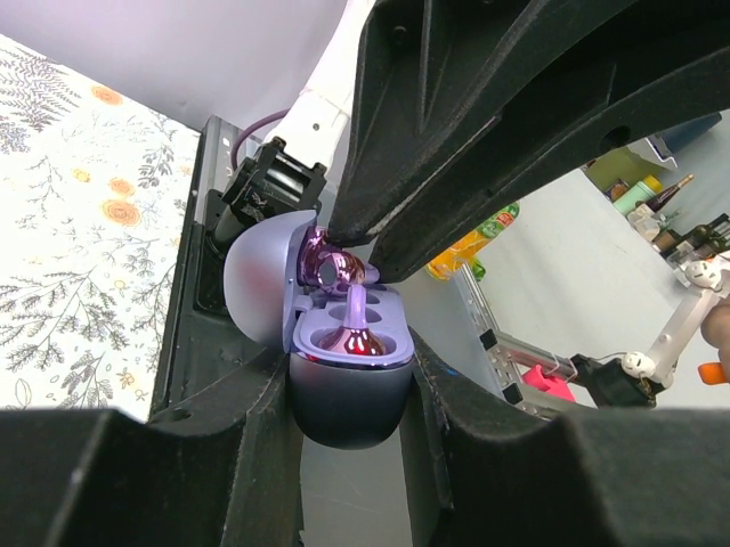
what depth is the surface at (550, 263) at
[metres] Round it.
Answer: 2.41 m
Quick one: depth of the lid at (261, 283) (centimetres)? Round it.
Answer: 10 cm
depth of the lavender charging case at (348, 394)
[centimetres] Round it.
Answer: 9 cm
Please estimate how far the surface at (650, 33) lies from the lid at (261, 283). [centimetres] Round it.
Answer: 12 cm
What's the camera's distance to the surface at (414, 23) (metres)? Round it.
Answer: 0.14 m
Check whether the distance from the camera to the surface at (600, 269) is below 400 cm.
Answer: Yes
